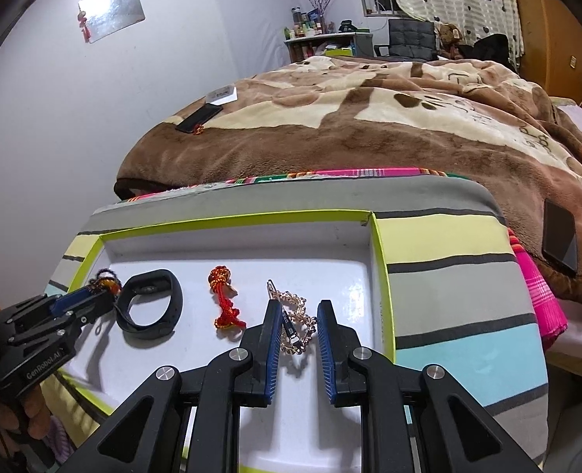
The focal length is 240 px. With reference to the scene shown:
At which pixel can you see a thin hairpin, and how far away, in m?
(271, 287), 0.154 m

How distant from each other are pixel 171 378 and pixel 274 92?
0.86 metres

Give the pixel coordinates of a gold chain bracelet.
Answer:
(299, 330)

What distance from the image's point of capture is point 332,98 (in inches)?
22.96

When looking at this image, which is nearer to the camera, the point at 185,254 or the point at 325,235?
the point at 325,235

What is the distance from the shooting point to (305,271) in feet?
0.53

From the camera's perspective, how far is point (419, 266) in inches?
5.70

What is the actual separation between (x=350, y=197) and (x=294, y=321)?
0.393 ft

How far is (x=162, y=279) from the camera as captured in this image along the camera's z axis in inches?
6.50

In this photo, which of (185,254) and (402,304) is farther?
(185,254)

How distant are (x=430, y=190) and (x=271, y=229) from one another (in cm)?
14.5

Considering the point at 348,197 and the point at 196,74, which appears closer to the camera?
the point at 348,197

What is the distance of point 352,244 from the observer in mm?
161

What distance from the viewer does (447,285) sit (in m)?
0.13

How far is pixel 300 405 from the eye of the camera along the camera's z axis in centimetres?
10.4

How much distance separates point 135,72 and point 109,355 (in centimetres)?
158.1

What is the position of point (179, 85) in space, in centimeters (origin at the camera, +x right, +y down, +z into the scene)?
(-74.8, -101.3, 124.9)

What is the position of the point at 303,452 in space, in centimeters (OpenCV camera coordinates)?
(0.5, 10.9, 8.4)

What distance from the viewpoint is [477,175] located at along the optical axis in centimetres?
28.3
